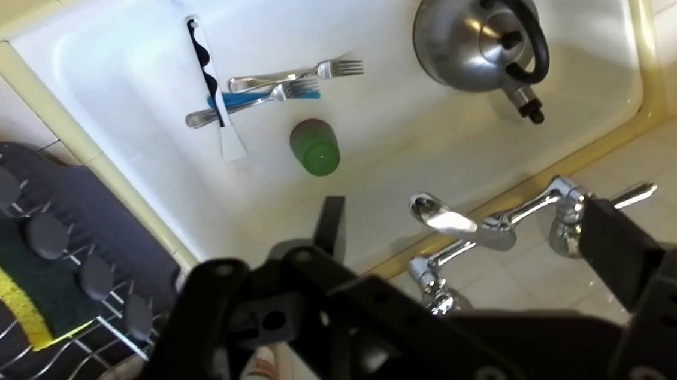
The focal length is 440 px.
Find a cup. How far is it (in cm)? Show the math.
Position in the image: (316, 148)
Edges: (296, 157), (336, 137)
Size in pixels = sqrt((336 - 296)**2 + (157 - 137)**2) = 45 px
Real size ~ 6.9 cm
Depth = focal length * real size / size in pixels = 440 * 6.9 / 45 = 67.5 cm
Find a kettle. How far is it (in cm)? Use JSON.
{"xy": [457, 33], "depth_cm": 66.4}
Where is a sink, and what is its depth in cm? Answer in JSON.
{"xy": [381, 147], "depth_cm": 79.0}
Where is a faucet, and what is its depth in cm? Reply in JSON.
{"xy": [496, 230], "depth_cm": 49.0}
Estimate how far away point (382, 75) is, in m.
0.741
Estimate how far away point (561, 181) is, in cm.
54.3
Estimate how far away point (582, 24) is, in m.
0.727
